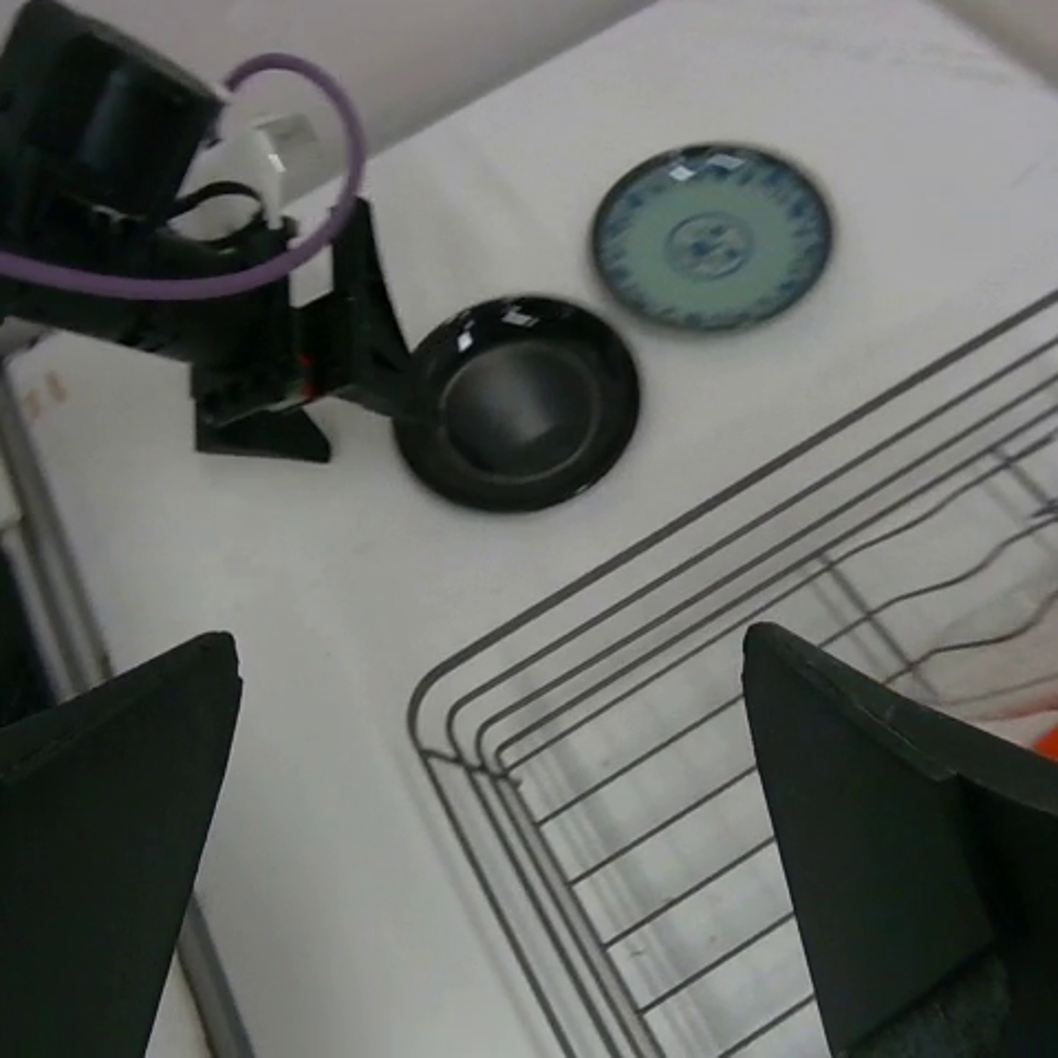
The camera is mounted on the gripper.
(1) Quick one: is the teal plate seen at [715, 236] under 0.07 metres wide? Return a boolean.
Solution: false
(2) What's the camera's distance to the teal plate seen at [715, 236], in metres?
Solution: 0.552 metres
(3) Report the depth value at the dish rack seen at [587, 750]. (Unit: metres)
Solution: 0.442 metres
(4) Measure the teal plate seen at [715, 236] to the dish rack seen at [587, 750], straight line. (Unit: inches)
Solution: 13.0 inches
